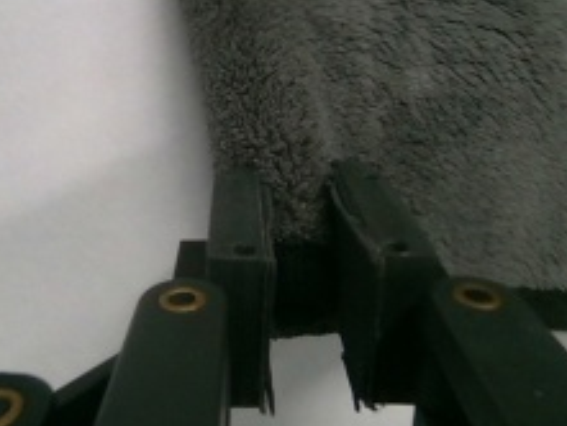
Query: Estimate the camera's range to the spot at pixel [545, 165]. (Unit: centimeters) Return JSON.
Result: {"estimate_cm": 15.4}
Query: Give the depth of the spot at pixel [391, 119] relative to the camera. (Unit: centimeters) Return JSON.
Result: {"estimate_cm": 13.7}
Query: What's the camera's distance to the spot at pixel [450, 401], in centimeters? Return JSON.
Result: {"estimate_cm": 6.9}
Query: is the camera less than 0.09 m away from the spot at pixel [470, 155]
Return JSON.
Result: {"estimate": false}
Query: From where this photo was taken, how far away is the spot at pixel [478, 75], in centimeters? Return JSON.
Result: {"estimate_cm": 15.8}
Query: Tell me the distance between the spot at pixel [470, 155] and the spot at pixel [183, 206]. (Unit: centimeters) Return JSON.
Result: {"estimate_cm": 7.5}
